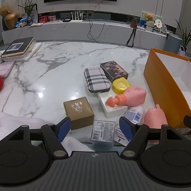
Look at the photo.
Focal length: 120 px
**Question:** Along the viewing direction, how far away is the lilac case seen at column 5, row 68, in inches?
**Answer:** 16.8 inches

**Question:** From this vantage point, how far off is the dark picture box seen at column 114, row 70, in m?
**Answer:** 0.362 metres

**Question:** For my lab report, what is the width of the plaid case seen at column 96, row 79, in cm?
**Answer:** 6.2 centimetres

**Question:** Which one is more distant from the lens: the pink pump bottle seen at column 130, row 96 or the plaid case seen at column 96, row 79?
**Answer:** the plaid case

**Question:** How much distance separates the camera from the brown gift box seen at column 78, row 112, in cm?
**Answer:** 25.3 centimetres

